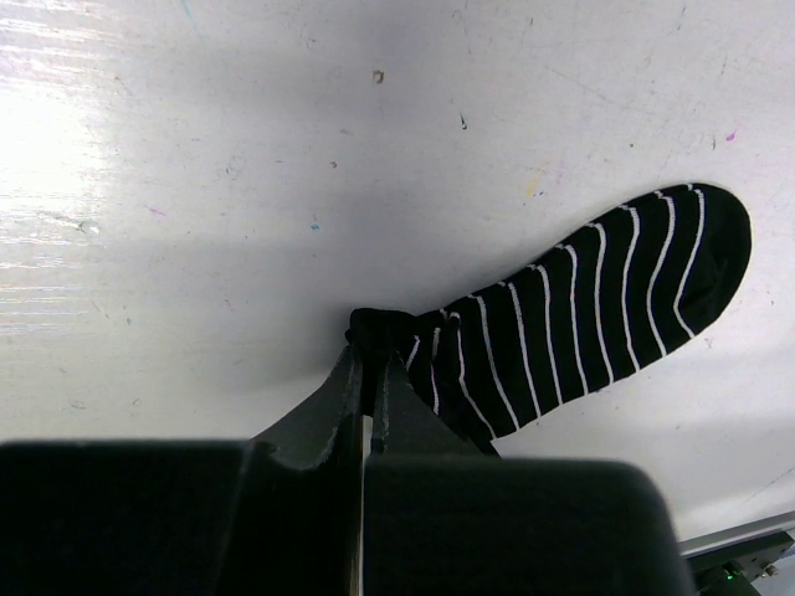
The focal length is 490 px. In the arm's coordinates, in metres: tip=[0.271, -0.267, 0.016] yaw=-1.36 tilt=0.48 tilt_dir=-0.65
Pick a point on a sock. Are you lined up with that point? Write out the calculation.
Sock: at (647, 276)
Going straight down, the gripper lands at: (367, 341)
Offset right in the image: about 0.103 m
Offset up in the image: about 0.009 m
Image right, in the arm's axes = (cos(yaw), sin(yaw)) = (cos(-1.36), sin(-1.36)) = (0.209, -0.978)
Image up, in the arm's axes = (-sin(yaw), cos(yaw)) = (0.978, 0.209)
Move = offset right * image right + offset up * image up = 0.103 * (0.209, -0.978) + 0.009 * (0.978, 0.209) = (0.030, -0.099) m
Target = tip + move = (0.271, -0.267) + (0.030, -0.099) = (0.301, -0.366) m
Length of the move = sqrt(0.030^2 + (-0.099)^2) = 0.103 m
Lined up (within 0.02 m)? 0.103 >= 0.02, so no
